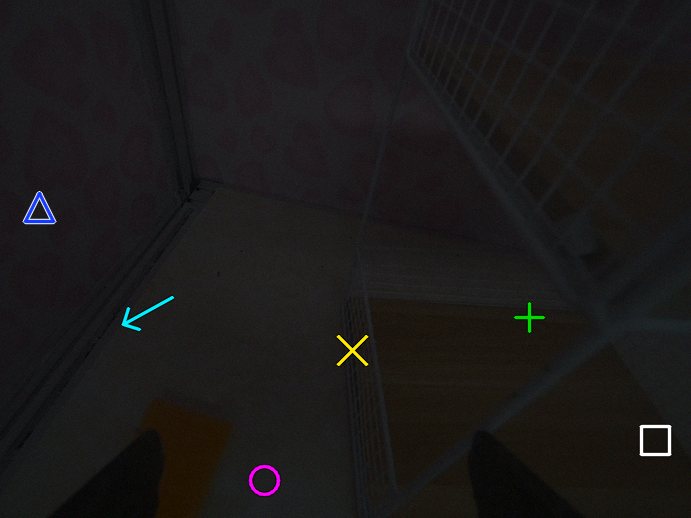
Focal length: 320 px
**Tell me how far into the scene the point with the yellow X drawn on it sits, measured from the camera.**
about 33.4 cm

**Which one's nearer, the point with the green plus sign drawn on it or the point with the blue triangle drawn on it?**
the point with the blue triangle drawn on it

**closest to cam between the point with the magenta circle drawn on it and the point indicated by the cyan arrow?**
the point with the magenta circle drawn on it

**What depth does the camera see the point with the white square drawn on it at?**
about 31.8 cm

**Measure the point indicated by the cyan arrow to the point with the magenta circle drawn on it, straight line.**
about 19.9 cm

